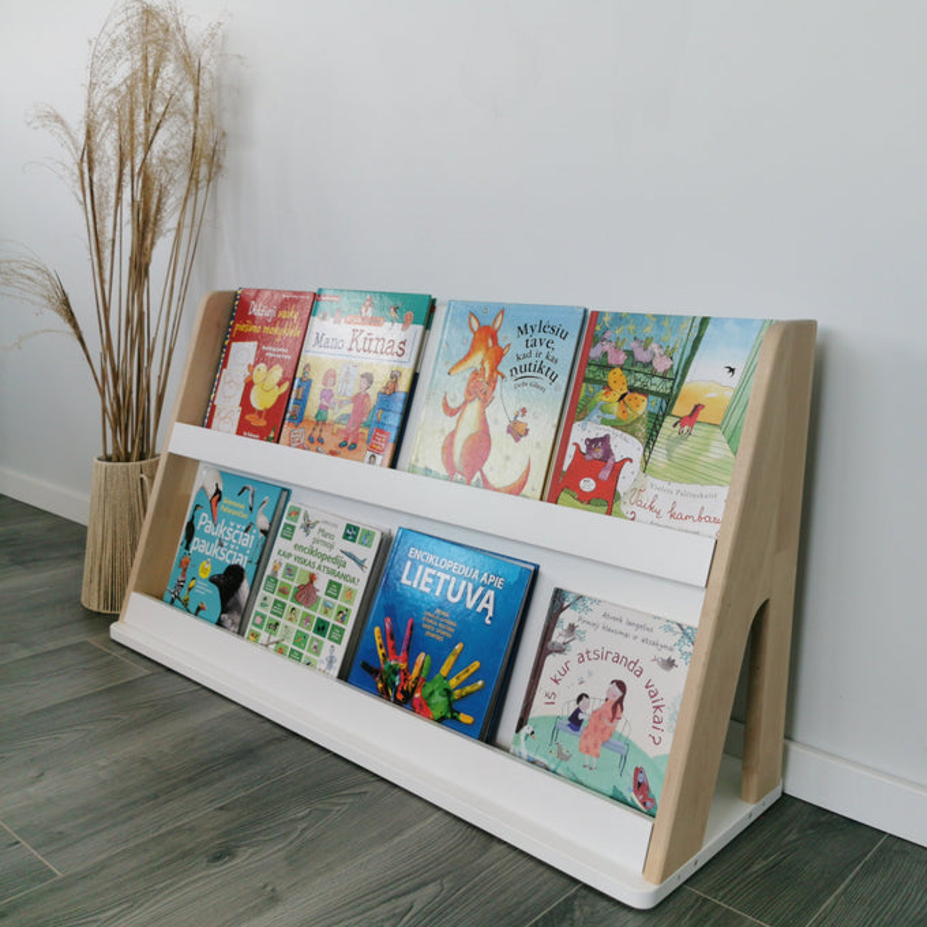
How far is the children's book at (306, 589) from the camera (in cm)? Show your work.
Endpoints: (337, 516), (289, 658)
Actual span ≈ 27.2 cm
Span in the image = √((337 - 289)² + (658 - 516)²) = 150 px
Focal length ≈ 900 px
Depth = focal length × actual span / span in the image = 900 × 27.2 / 150 = 163.2 cm
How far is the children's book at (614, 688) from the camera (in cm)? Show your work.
Endpoints: (634, 609), (586, 788)
Actual span ≈ 26.2 cm
Span in the image = √((634 - 586)² + (788 - 609)²) = 185 px
Depth = focal length × actual span / span in the image = 900 × 26.2 / 185 = 127.5 cm
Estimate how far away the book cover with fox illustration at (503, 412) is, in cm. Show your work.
Endpoints: (513, 303), (468, 486)
Actual span ≈ 31.0 cm
Span in the image = √((513 - 468)² + (486 - 303)²) = 188 px
Depth = focal length × actual span / span in the image = 900 × 31.0 / 188 = 148.4 cm
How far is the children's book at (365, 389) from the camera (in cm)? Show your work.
Endpoints: (378, 291), (337, 457)
Actual span ≈ 31.8 cm
Span in the image = √((378 - 337)² + (457 - 291)²) = 171 px
Depth = focal length × actual span / span in the image = 900 × 31.8 / 171 = 167.4 cm
